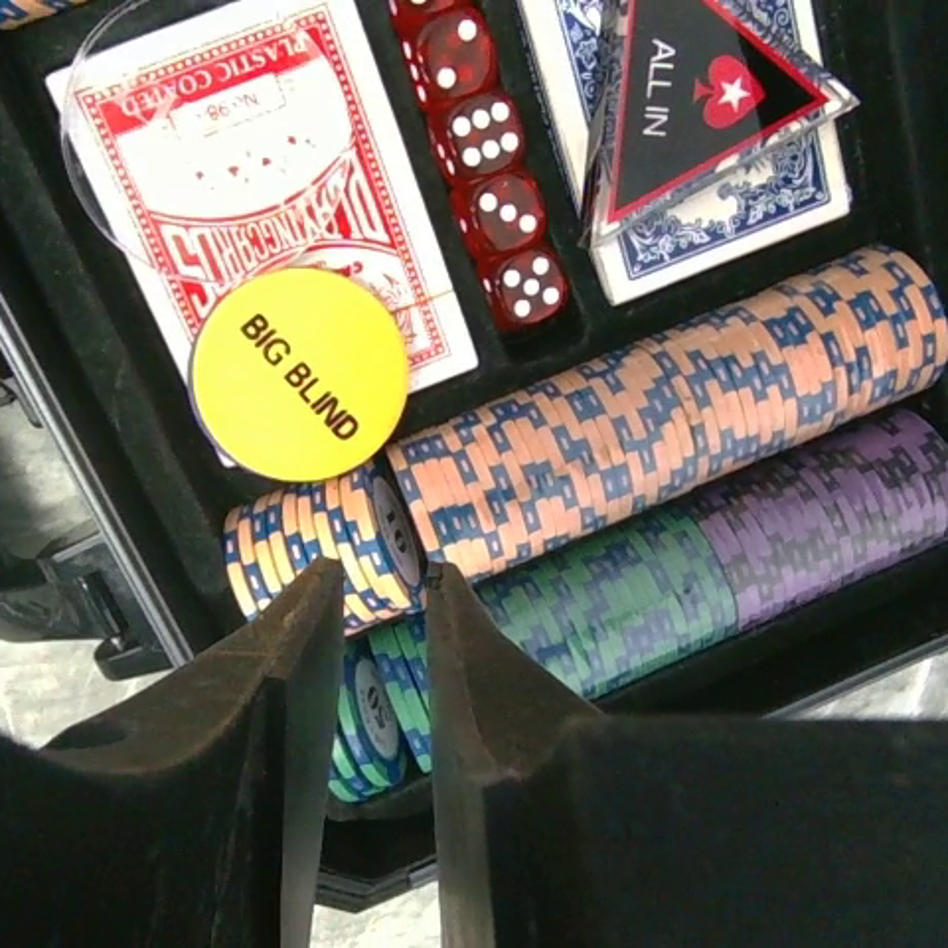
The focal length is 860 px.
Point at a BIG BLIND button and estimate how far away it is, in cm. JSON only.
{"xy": [301, 376], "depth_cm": 19.0}
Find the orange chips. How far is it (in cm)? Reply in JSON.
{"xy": [666, 415], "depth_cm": 19.8}
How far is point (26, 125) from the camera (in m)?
0.165
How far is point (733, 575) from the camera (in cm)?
21.3
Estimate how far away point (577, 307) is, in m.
0.210
